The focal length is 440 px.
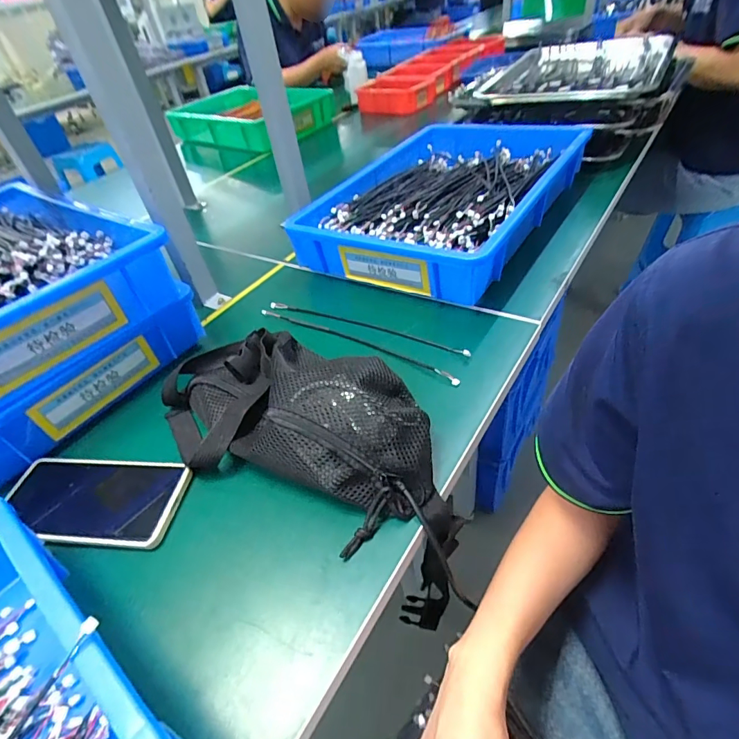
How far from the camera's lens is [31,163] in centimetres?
70.8

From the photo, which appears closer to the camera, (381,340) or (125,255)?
(125,255)

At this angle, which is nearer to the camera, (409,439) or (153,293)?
(409,439)

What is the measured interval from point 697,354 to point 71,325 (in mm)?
484

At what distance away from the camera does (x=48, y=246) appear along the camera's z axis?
1.563 ft

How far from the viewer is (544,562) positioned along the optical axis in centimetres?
36.0

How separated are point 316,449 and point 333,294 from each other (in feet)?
1.029

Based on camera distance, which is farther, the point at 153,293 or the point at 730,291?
the point at 153,293

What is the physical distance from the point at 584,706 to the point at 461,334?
0.357 m

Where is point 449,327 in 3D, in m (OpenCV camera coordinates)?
(0.091, -0.048, 0.501)

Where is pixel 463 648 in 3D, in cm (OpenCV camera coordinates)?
(7.1, 21.3, 32.9)

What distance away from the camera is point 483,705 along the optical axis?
0.299 metres

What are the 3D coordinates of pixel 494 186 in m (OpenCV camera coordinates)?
(0.173, -0.253, 0.609)

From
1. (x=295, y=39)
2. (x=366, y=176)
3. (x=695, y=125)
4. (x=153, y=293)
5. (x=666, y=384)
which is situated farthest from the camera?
(x=295, y=39)

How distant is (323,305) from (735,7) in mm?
1035

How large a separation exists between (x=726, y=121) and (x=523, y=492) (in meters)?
0.924

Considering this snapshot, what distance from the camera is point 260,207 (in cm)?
100.3

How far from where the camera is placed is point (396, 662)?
82.6 cm

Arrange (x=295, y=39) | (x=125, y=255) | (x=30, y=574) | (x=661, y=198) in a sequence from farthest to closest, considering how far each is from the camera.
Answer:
1. (x=295, y=39)
2. (x=661, y=198)
3. (x=125, y=255)
4. (x=30, y=574)

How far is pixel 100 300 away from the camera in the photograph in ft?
1.388

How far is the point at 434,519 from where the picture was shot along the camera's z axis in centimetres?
34.7

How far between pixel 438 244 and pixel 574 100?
469 mm

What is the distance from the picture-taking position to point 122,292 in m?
0.438
